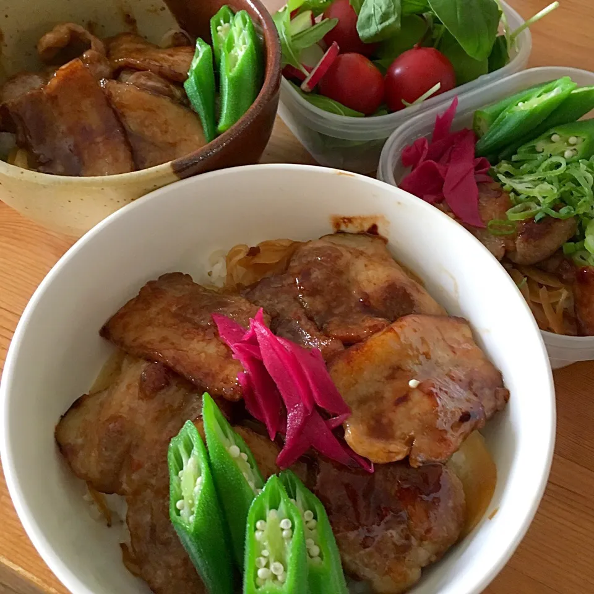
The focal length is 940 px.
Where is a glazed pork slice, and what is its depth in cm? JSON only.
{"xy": [416, 390], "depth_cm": 26.7}
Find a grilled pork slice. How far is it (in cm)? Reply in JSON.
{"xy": [339, 292], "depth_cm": 29.6}
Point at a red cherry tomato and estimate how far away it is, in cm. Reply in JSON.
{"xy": [417, 76], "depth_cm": 35.9}
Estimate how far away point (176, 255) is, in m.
0.313
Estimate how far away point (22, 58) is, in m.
0.337
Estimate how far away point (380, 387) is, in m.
0.269
